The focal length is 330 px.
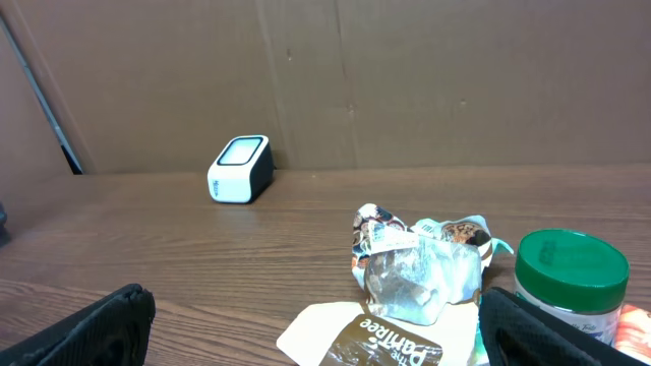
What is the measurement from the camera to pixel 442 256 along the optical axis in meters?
0.299

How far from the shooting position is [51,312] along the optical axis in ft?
1.301

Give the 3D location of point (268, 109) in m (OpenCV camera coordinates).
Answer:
(-0.111, -0.147, 0.671)

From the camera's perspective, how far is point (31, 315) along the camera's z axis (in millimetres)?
399

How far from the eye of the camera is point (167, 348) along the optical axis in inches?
12.65

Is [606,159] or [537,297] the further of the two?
[606,159]

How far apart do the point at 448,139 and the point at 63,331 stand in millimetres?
599

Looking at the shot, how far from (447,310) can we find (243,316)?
0.664 ft

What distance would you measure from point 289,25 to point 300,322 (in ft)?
1.651

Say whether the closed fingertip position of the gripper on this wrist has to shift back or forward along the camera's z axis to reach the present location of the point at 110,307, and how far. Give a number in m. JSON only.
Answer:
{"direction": "back", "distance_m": 0.020}

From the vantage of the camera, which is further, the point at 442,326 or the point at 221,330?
the point at 221,330

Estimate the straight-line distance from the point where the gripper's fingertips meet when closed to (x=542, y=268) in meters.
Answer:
0.207

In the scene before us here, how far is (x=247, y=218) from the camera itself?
0.540m

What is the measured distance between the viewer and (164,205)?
63.6cm

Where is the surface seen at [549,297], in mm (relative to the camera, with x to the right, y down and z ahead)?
(157, 80, 226)

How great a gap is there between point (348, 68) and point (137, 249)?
1.492ft

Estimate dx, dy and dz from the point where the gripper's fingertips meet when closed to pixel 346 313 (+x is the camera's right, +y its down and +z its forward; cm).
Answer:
(2.0, 7.2, 17.2)

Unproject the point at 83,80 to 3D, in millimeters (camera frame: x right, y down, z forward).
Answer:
(-584, -247, 800)

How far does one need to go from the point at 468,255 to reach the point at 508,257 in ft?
0.322

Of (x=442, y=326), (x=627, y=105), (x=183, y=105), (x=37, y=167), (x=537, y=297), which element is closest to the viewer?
(x=537, y=297)

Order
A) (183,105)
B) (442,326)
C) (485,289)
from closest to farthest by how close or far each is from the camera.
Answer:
(442,326) < (485,289) < (183,105)

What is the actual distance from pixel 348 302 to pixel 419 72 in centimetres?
39.7

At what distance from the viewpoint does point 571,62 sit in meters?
0.483

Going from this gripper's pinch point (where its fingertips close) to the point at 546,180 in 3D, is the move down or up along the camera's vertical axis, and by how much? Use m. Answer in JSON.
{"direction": "up", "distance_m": 0.036}

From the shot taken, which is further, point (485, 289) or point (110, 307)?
point (485, 289)

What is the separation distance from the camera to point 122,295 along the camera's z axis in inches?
3.17

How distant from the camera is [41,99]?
0.878 m
